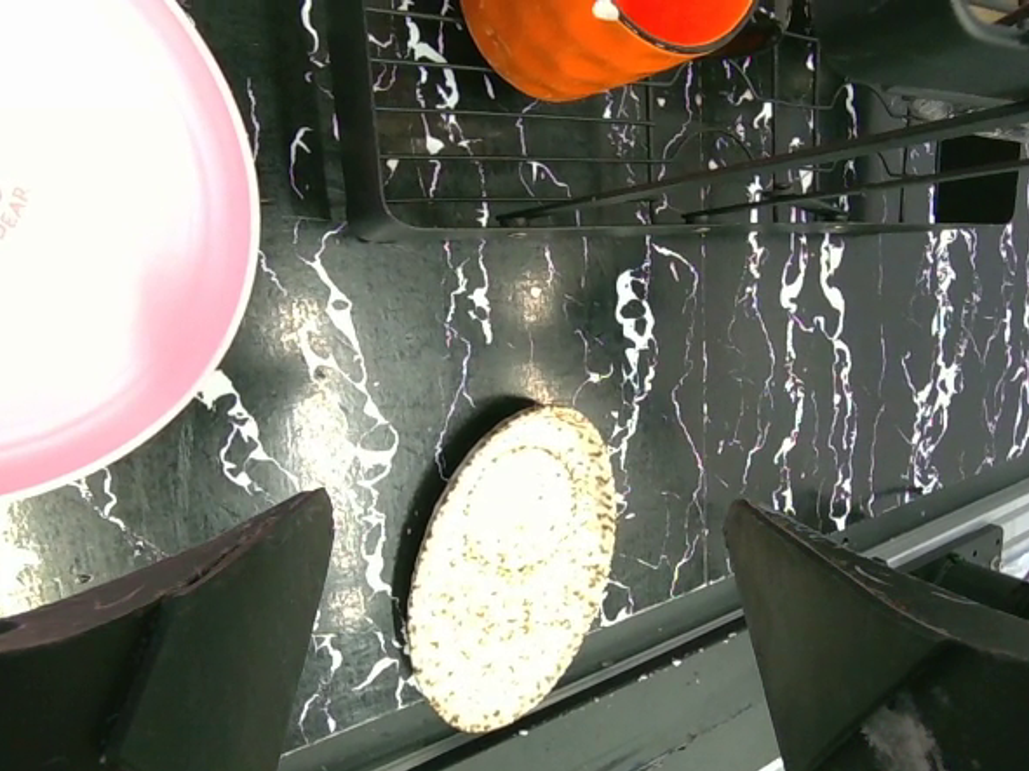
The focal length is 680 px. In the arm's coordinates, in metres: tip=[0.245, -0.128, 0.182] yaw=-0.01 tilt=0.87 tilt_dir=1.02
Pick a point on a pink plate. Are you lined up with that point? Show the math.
Pink plate: pixel (119, 183)
Going straight down, the gripper lands at: (327, 416)
Error right in the picture ≈ -0.073 m
Error up in the picture ≈ 0.088 m
Picture right, in the arm's axes = (cos(yaw), sin(yaw)) = (cos(-0.01), sin(-0.01)) = (1.000, -0.010)
Picture up, in the arm's axes = (-sin(yaw), cos(yaw)) = (0.010, 1.000)
Move = error right × picture right + error up × picture up = -0.073 × (1.000, -0.010) + 0.088 × (0.010, 1.000) = (-0.072, 0.089) m
New position = tip + move = (0.245, -0.128) + (-0.072, 0.089) = (0.173, -0.039) m
Length of the move = √((-0.072)² + 0.089²) = 0.114 m
Lined up (within 0.02 m)? 0.114 ≥ 0.02, so no
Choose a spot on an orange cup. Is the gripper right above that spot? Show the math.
Orange cup: pixel (561, 51)
Going straight down, the gripper lands at: (327, 416)
Error right in the picture ≈ 0.065 m
Error up in the picture ≈ 0.137 m
Picture right, in the arm's axes = (cos(yaw), sin(yaw)) = (cos(-0.01), sin(-0.01)) = (1.000, -0.010)
Picture up, in the arm's axes = (-sin(yaw), cos(yaw)) = (0.010, 1.000)
Move = error right × picture right + error up × picture up = 0.065 × (1.000, -0.010) + 0.137 × (0.010, 1.000) = (0.066, 0.136) m
New position = tip + move = (0.245, -0.128) + (0.066, 0.136) = (0.311, 0.008) m
Length of the move = √(0.066² + 0.136²) = 0.151 m
Lined up (within 0.02 m)? 0.151 ≥ 0.02, so no
